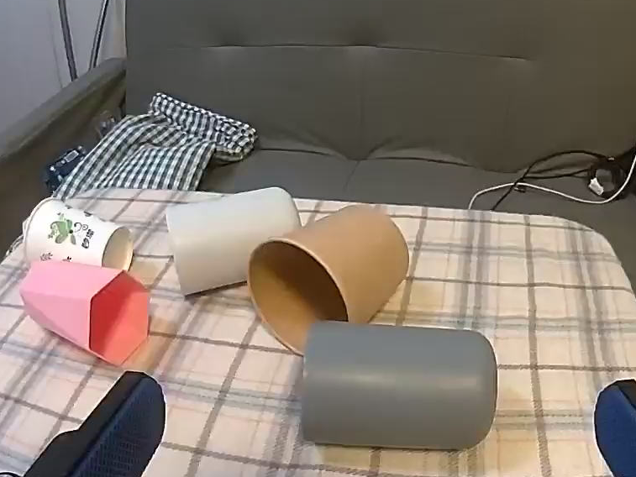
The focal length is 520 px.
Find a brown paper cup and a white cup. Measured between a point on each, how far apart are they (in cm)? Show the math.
Brown paper cup: at (338, 269), depth ≈ 30.6 cm
White cup: at (57, 231), depth ≈ 36.2 cm
Gap in the image plane ≈ 23.9 cm
Depth gap = 36.2 - 30.6 = 5.6 cm
Straight-line distance = √(gap in the image plane² + depth gap²) = √(23.9² + 5.6²) = 24.5 cm
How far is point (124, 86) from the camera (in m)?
1.117
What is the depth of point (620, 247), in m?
0.818
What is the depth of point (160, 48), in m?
1.042
